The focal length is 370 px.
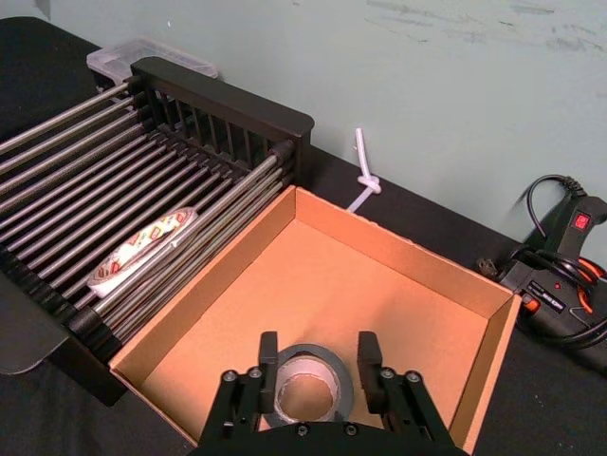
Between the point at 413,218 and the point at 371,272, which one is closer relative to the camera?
the point at 371,272

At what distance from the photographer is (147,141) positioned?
0.42 meters

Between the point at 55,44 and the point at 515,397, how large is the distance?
2.569 ft

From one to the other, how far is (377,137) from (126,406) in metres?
0.32

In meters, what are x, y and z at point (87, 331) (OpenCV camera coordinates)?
(-0.119, 0.053, 0.202)

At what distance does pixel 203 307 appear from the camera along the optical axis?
284mm

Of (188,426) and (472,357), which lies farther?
(472,357)

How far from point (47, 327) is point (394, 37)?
316mm

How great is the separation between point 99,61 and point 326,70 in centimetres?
29.9

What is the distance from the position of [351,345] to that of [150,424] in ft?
0.47

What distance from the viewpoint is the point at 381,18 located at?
0.996 feet

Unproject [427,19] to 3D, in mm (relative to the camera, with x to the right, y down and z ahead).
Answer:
(93, -164, 284)

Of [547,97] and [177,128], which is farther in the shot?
[177,128]

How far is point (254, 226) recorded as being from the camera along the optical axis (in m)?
0.30

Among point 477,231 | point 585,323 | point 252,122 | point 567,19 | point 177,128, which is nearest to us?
point 567,19

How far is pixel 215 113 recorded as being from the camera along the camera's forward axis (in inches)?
13.42

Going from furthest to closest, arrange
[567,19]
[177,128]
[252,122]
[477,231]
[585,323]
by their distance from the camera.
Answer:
[177,128]
[477,231]
[252,122]
[585,323]
[567,19]

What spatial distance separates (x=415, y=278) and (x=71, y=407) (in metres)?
0.27

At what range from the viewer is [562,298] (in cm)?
26.5

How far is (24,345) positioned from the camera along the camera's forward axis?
18.3 cm

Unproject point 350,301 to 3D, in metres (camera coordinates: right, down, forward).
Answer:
(0.036, 0.054, 0.300)

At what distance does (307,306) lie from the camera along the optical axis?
29.6cm

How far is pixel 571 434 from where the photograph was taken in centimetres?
23.9
